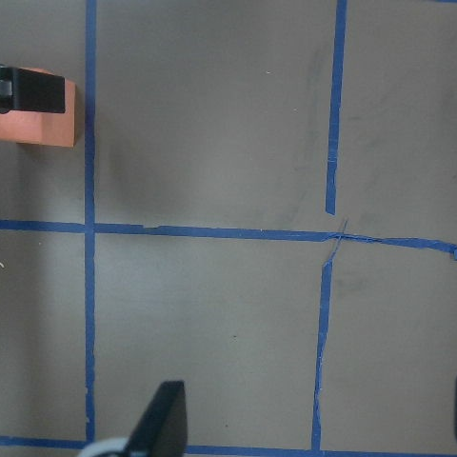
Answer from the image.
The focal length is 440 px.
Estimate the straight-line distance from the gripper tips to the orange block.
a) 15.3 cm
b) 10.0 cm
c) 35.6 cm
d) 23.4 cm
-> c) 35.6 cm
